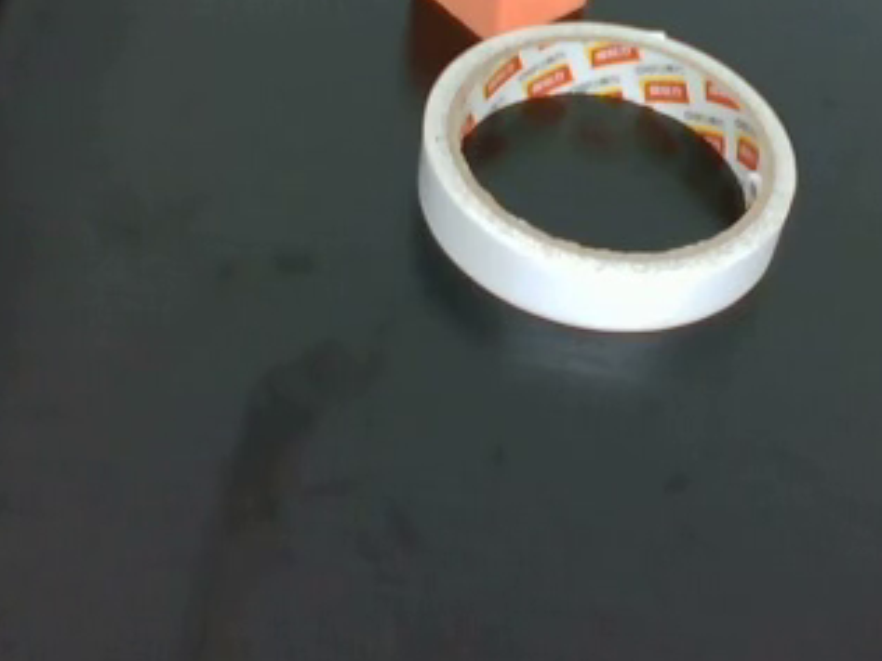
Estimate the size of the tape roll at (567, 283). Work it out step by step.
Actual size ≈ 9.3 cm
Edges: (422, 154), (790, 200)
Size in the image = √((790 − 422)² + (200 − 154)²) = 371 px
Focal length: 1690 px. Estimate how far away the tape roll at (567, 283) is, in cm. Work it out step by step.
Depth = focal length × actual size / size in the image = 1690 × 9.3 / 371 = 42.4 cm
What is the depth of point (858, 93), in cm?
49.8
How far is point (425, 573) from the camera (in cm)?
35.0
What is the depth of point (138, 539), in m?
0.34
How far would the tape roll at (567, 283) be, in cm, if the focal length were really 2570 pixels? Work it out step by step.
Depth = focal length × actual size / size in the image = 2570 × 9.3 / 371 = 64.4 cm
